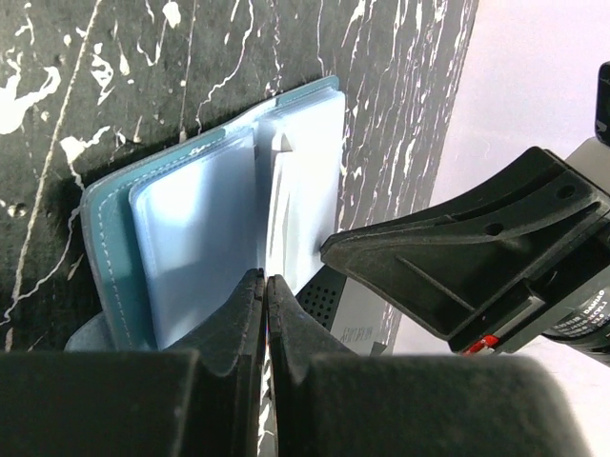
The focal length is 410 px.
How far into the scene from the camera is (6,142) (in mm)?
82

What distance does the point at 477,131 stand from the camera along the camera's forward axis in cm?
65.9

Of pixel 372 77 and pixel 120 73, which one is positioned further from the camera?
pixel 372 77

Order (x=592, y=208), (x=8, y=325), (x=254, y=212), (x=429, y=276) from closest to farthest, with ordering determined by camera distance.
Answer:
(x=8, y=325), (x=254, y=212), (x=592, y=208), (x=429, y=276)

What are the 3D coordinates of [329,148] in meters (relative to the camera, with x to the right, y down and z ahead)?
(0.011, -0.039, 0.203)

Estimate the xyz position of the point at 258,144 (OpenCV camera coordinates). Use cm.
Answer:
(-1.8, -3.2, 15.7)

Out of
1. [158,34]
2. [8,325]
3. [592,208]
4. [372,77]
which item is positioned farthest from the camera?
[372,77]

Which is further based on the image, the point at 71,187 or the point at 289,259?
the point at 289,259

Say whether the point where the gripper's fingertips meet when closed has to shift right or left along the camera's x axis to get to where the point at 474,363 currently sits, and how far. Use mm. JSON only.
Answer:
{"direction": "right", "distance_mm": 29}

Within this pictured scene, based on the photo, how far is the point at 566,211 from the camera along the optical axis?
0.18 m

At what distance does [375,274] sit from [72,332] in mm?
150

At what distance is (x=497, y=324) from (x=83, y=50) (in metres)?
0.20

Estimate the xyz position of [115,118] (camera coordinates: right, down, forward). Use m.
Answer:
(-0.050, -0.029, 0.106)

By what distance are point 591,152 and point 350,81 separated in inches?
5.16

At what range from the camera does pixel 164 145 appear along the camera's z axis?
0.407ft

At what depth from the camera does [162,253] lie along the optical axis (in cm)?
11.6

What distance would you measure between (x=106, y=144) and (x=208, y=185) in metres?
0.03

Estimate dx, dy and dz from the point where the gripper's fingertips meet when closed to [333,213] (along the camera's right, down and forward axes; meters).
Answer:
(0.030, -0.027, 0.078)

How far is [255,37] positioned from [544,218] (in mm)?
144

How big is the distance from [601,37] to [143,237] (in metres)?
0.70

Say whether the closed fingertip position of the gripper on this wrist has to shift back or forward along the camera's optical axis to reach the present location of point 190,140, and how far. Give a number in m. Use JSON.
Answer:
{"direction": "back", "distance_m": 0.020}

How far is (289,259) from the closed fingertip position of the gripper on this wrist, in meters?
0.04

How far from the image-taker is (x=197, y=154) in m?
0.12

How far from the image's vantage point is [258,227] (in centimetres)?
16.9

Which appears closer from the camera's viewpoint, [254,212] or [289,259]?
[254,212]

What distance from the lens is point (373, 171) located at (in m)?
0.34

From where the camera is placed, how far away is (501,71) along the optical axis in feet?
2.09
